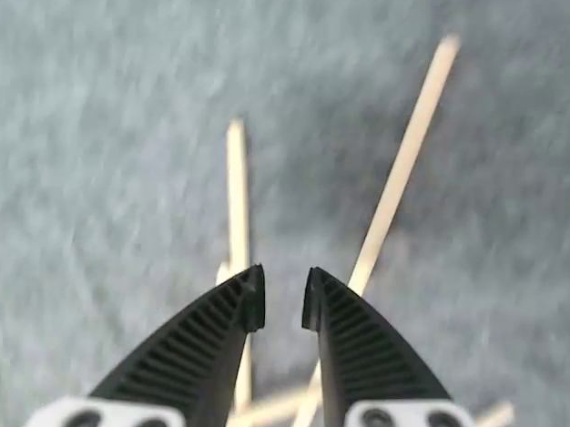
the spot at (340, 324) range from camera (inches): 4.0
the spot at (239, 330) depth (inches): 4.2
depth reading for the spot at (132, 53) (inches): 7.0
nearer item, the spot at (256, 308) vs the spot at (271, 31): spot at (256, 308)
foreground pick, the spot at (185, 397) vs the spot at (310, 16): spot at (185, 397)
the spot at (132, 53) / the spot at (271, 31) distance (inches): 2.4
